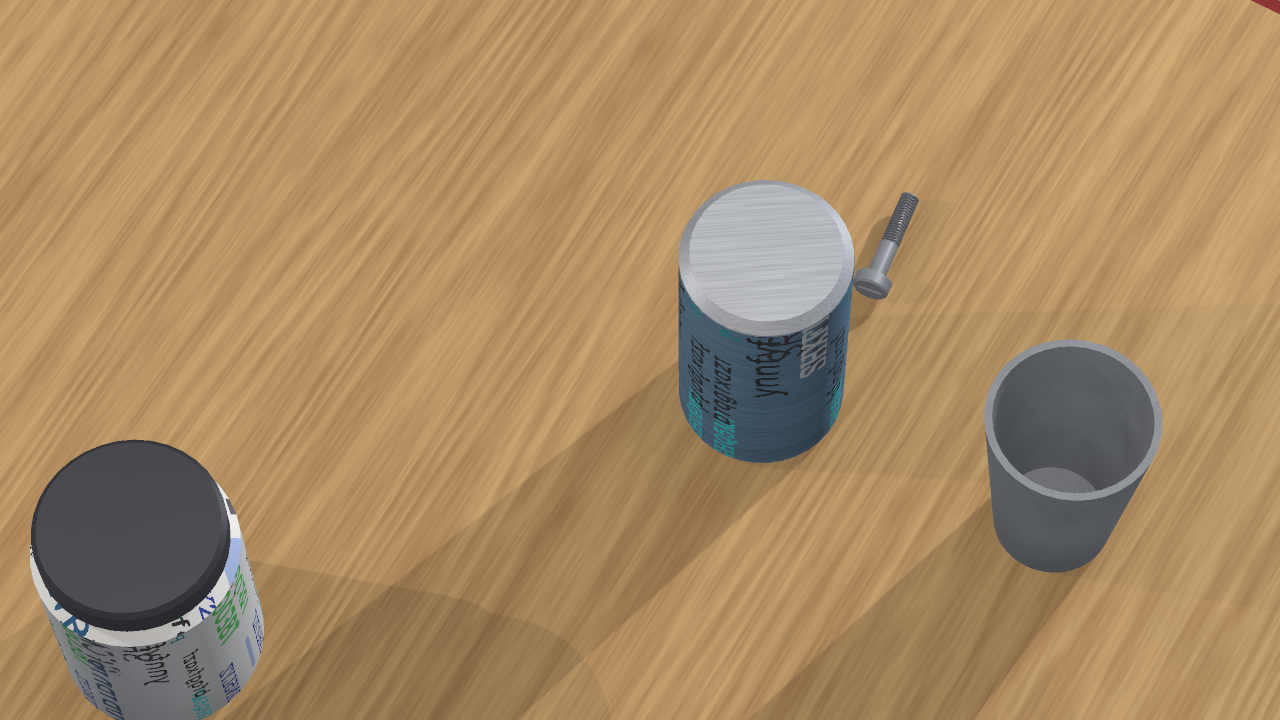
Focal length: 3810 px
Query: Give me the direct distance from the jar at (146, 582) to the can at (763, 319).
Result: About 0.25 m, straight-line.
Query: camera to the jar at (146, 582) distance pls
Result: The depth is 1.38 m.
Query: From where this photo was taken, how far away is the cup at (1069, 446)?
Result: The cup at (1069, 446) sits about 1.50 m away.
